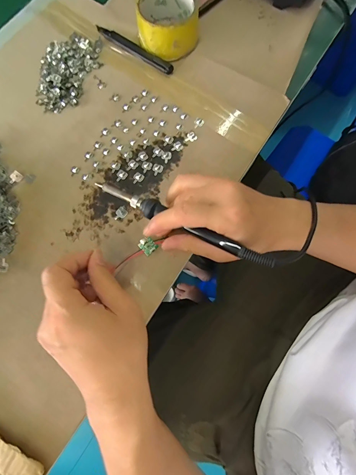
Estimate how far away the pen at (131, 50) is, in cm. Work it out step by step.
Edges: (96, 27), (173, 72)
Physical size parallel to the image plane: about 12.8 cm
Size in pixels = sqrt((173 - 96)^2 + (72 - 27)^2) = 89 px
Focal length: about 260 px
Depth = focal length * physical size / size in pixels = 260 * 12.8 / 89 = 37.4 cm
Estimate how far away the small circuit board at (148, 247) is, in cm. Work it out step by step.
Edges: (140, 239), (153, 251)
Physical size parallel to the image plane: about 2.1 cm
Size in pixels = sqrt((153 - 140)^2 + (251 - 239)^2) = 18 px
Depth = focal length * physical size / size in pixels = 260 * 2.1 / 18 = 30.3 cm
